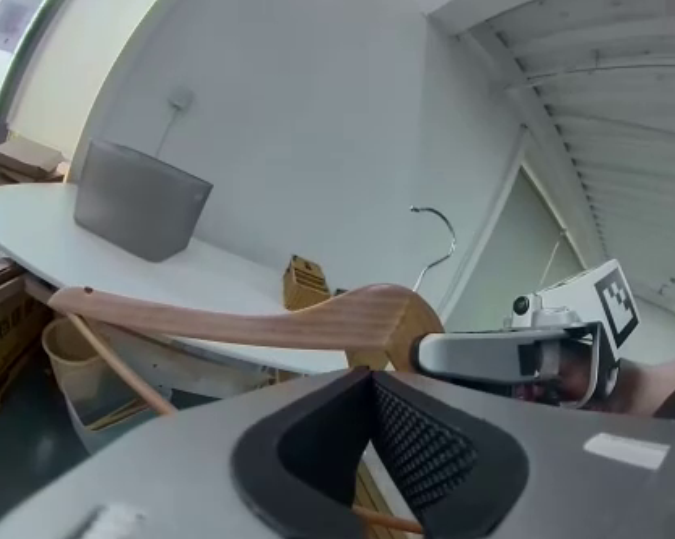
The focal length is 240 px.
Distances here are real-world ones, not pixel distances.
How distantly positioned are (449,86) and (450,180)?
605mm

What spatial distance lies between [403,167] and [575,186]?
2.19 metres

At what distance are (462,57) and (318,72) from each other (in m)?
0.98

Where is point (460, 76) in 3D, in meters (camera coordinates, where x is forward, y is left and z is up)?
(1.159, -0.751, 1.229)

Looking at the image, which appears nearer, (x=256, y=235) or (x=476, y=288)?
(x=256, y=235)

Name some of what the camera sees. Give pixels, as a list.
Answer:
- curved shoulder (256, 321)

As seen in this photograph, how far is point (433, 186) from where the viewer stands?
1383mm

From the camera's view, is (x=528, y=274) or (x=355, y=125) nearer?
(x=355, y=125)

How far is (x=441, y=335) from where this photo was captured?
0.14m

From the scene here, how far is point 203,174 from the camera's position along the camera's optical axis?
101.2cm

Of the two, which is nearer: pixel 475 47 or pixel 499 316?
pixel 475 47

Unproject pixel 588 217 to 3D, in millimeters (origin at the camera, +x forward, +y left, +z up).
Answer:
(2088, -3130, 614)

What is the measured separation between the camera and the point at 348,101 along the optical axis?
1067 mm

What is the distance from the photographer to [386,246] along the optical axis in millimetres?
1421

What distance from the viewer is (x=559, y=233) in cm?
242.0

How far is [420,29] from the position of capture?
0.99m

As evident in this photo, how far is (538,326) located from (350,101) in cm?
128.8

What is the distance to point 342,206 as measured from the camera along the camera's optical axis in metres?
1.26
